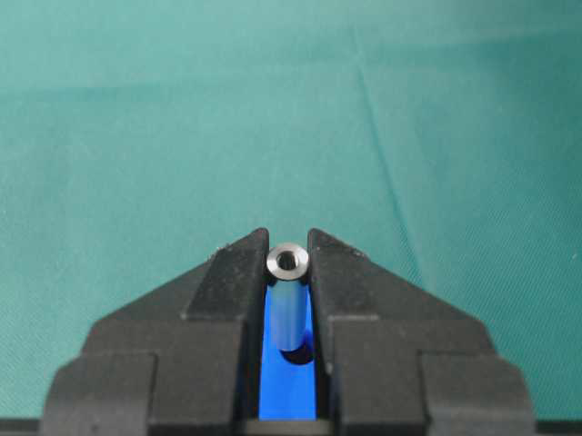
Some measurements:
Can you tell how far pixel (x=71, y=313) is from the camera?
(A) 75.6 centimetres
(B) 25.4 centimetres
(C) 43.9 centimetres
(B) 25.4 centimetres
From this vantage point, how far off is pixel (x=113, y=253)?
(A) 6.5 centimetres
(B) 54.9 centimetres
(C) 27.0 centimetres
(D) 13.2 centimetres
(C) 27.0 centimetres
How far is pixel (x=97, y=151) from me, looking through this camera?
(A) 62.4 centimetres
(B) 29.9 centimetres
(B) 29.9 centimetres
